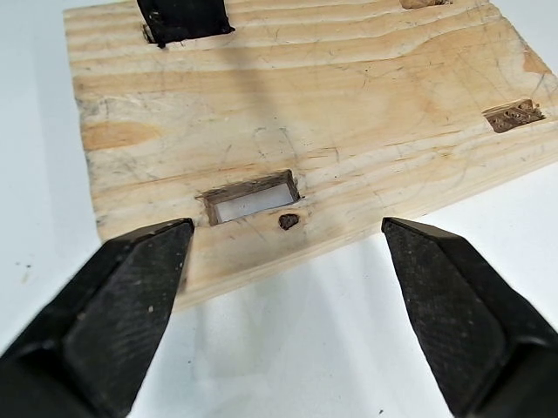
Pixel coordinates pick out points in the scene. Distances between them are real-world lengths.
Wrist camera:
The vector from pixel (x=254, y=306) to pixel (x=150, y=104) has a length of 10.0 cm.
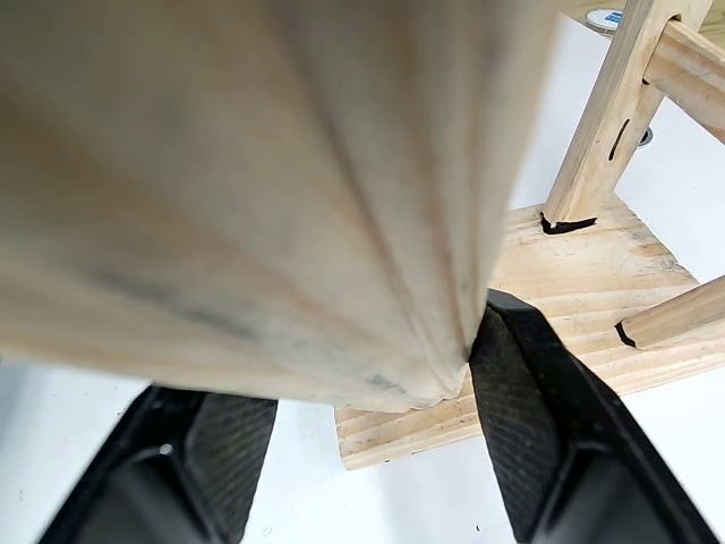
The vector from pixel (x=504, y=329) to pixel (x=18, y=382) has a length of 34.9 cm.
